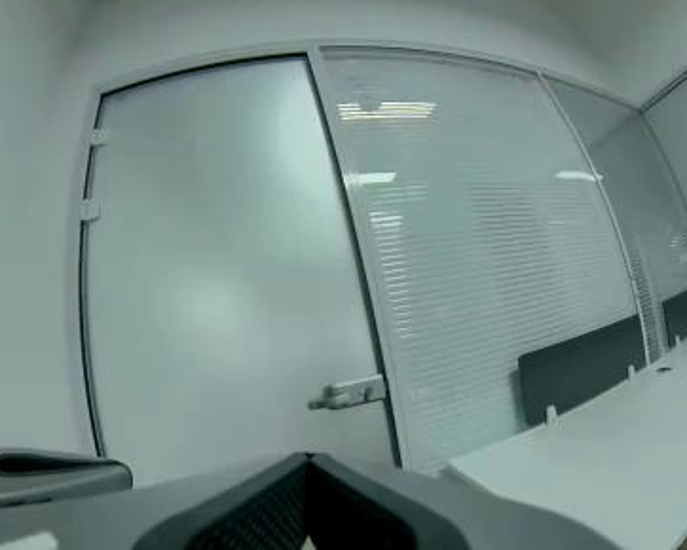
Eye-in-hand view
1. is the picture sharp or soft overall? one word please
soft
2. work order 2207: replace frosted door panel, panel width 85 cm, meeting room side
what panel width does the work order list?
85 cm
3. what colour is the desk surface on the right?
the desk surface is white.
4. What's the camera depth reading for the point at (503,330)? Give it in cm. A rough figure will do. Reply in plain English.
The picture puts the point at (503,330) at a depth of 85 centimeters.
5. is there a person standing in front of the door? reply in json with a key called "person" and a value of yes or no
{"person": "no"}
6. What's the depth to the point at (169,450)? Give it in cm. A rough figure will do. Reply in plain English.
The z-distance from the camera to the point at (169,450) is 60 centimeters.
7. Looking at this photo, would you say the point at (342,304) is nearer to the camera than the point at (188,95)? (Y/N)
Y
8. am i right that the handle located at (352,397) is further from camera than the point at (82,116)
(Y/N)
N
